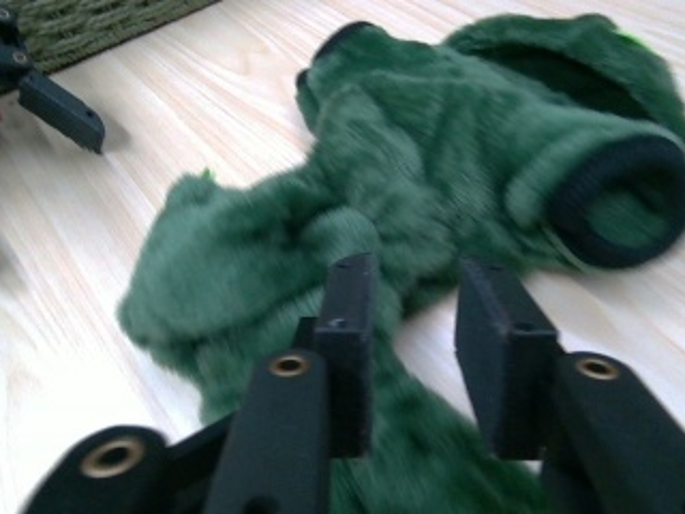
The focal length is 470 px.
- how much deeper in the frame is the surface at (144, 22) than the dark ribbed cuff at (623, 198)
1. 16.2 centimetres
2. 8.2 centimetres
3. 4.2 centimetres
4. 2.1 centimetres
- 1. 16.2 centimetres
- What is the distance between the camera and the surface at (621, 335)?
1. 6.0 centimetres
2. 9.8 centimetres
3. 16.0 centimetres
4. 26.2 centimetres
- 3. 16.0 centimetres
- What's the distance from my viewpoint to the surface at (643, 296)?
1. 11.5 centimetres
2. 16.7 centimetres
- 2. 16.7 centimetres
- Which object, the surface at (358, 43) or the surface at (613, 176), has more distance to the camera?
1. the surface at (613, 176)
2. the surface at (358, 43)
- 2. the surface at (358, 43)
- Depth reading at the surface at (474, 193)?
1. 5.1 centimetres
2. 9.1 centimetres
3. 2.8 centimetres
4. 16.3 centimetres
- 4. 16.3 centimetres
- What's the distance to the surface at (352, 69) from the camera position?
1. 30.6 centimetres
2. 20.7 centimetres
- 2. 20.7 centimetres
